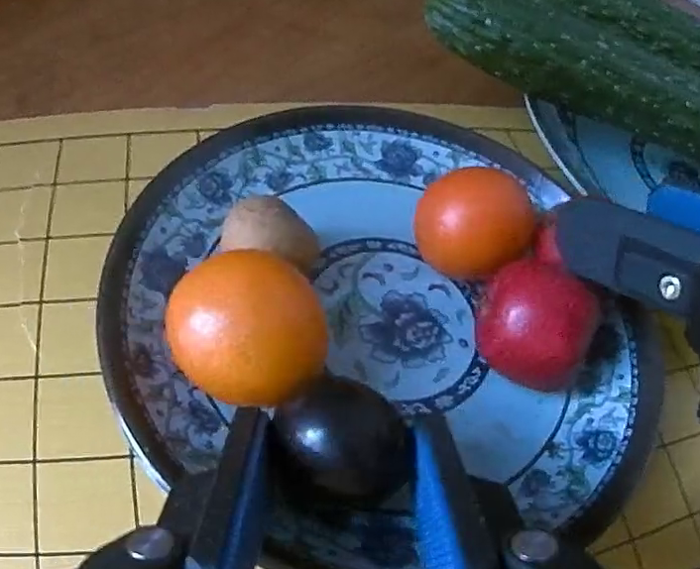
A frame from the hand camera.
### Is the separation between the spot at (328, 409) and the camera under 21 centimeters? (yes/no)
yes

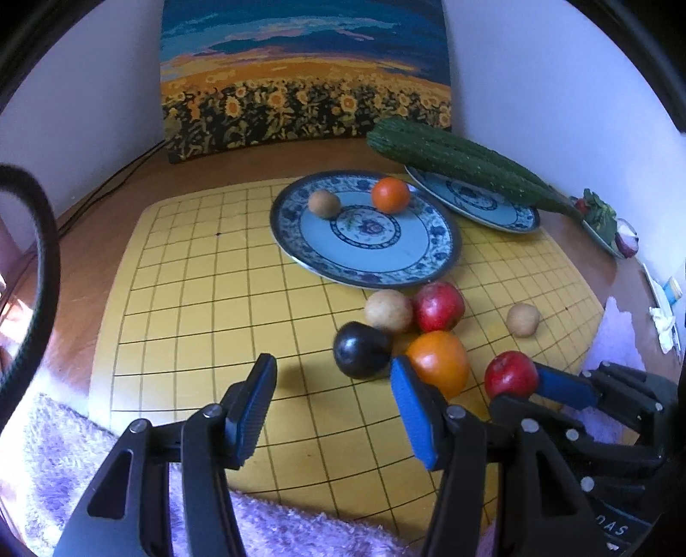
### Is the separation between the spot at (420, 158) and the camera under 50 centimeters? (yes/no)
yes

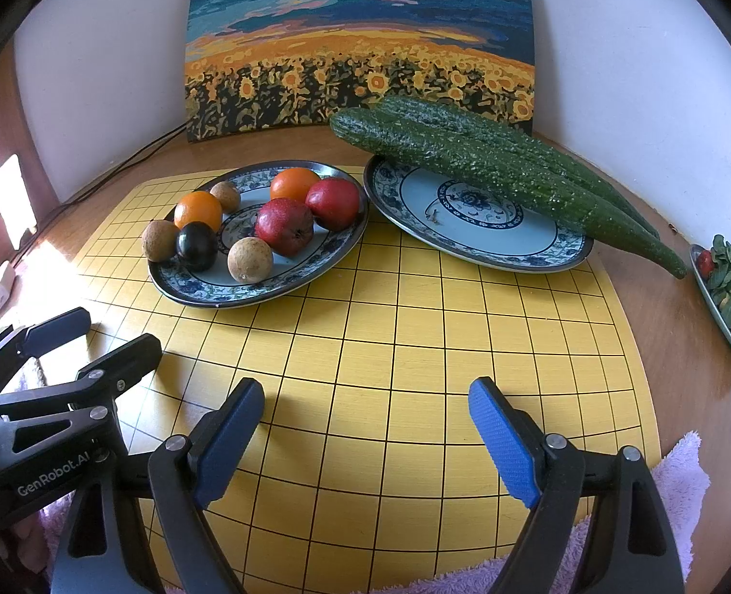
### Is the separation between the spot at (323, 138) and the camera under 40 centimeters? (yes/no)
yes

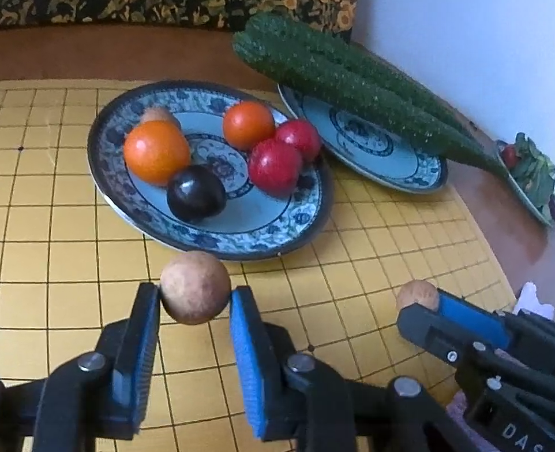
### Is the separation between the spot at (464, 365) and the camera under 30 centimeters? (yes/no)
yes

